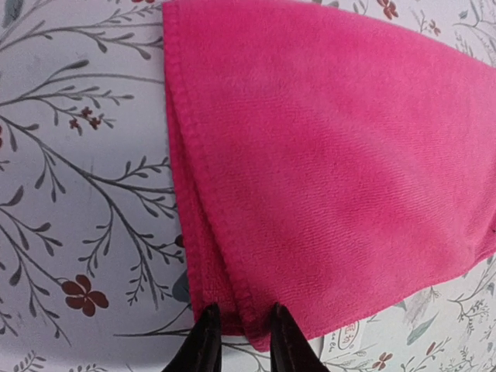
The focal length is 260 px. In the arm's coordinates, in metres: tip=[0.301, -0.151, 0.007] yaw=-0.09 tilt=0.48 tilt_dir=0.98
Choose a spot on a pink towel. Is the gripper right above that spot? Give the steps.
Pink towel: pixel (333, 132)
Going straight down, the gripper lands at: (246, 316)
Offset right in the picture ≈ 0.034 m
Offset up in the picture ≈ 0.071 m
Picture right, in the arm's axes = (cos(yaw), sin(yaw)) = (cos(-0.09), sin(-0.09)) = (0.996, -0.090)
Picture up, in the arm's axes = (-sin(yaw), cos(yaw)) = (0.090, 0.996)
Move = offset right × picture right + offset up × picture up = 0.034 × (0.996, -0.090) + 0.071 × (0.090, 0.996) = (0.040, 0.068) m
Target = tip + move = (0.301, -0.151) + (0.040, 0.068) = (0.341, -0.083) m
Length of the move = √(0.040² + 0.068²) = 0.079 m
Lined up (within 0.02 m)? 0.079 ≥ 0.02, so no
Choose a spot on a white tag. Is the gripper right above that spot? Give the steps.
White tag: pixel (342, 342)
Going straight down, the gripper lands at: (246, 316)
Offset right in the picture ≈ 0.052 m
Offset up in the picture ≈ -0.030 m
Picture right, in the arm's axes = (cos(yaw), sin(yaw)) = (cos(-0.09), sin(-0.09)) = (0.996, -0.090)
Picture up, in the arm's axes = (-sin(yaw), cos(yaw)) = (0.090, 0.996)
Move = offset right × picture right + offset up × picture up = 0.052 × (0.996, -0.090) + (-0.030) × (0.090, 0.996) = (0.049, -0.035) m
Target = tip + move = (0.301, -0.151) + (0.049, -0.035) = (0.350, -0.186) m
Length of the move = √(0.049² + (-0.035)²) = 0.060 m
Lined up (within 0.02 m)? 0.060 ≥ 0.02, so no
